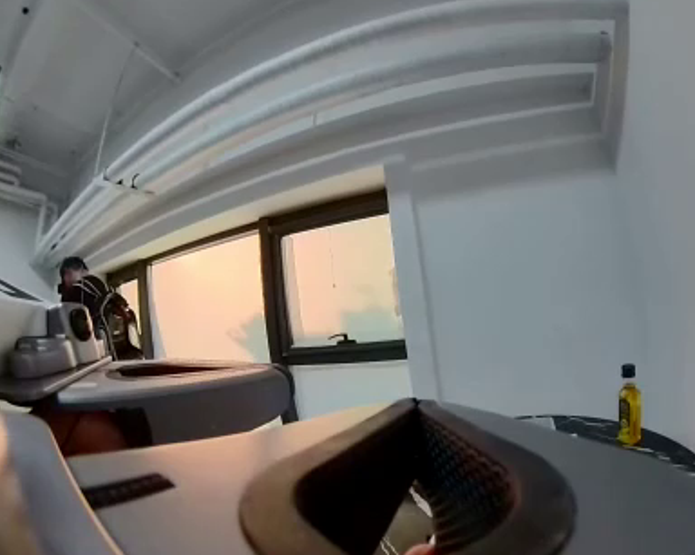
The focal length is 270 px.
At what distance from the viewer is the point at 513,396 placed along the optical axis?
965mm

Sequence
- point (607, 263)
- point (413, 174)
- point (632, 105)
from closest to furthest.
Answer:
point (632, 105), point (607, 263), point (413, 174)

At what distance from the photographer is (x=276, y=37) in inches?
53.06

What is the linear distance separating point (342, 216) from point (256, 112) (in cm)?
72.5

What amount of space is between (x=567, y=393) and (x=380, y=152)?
1.402 meters

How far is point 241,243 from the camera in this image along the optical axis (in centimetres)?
208.3

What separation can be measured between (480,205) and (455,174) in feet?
0.625

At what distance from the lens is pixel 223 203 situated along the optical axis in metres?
1.722

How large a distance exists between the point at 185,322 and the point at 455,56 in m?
2.691

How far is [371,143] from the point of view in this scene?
4.230 feet

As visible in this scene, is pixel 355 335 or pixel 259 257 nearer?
pixel 355 335

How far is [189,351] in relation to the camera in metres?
2.357

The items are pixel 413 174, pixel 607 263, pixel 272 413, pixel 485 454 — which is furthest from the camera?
pixel 413 174

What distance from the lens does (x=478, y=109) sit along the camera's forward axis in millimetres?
1074

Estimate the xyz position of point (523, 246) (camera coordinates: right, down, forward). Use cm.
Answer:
(72.7, -13.0, 97.8)

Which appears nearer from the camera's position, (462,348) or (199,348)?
(462,348)

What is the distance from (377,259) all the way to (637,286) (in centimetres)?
134.1

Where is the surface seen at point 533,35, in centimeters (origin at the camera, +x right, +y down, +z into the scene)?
(63.7, -94.3, 66.4)

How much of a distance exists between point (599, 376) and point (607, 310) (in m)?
0.294

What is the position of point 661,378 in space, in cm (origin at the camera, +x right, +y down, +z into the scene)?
(116.0, 42.0, 57.6)

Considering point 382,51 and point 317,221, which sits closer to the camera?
point 382,51

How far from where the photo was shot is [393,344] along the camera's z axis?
150.0 cm

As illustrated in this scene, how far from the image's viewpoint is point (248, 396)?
12.5cm
